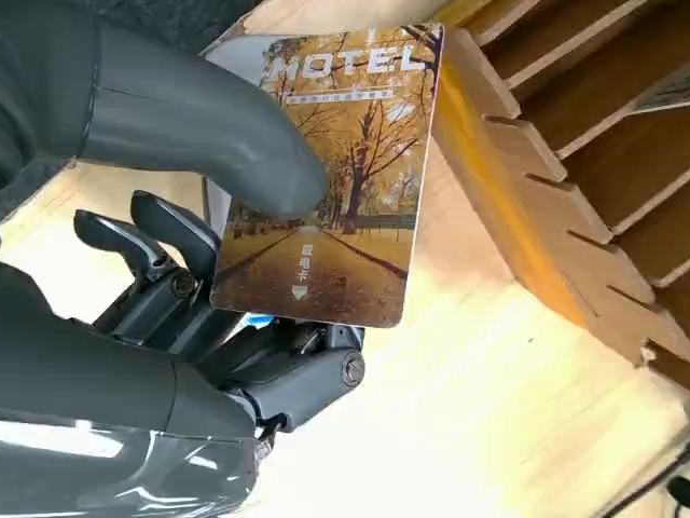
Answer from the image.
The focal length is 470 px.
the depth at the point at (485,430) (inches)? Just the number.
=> 12
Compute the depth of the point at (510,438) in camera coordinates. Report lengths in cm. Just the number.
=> 33
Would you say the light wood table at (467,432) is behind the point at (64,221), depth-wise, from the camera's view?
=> Yes
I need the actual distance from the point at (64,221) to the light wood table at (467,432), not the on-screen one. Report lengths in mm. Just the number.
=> 267
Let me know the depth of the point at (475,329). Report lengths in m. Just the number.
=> 0.29
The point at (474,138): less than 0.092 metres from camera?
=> No
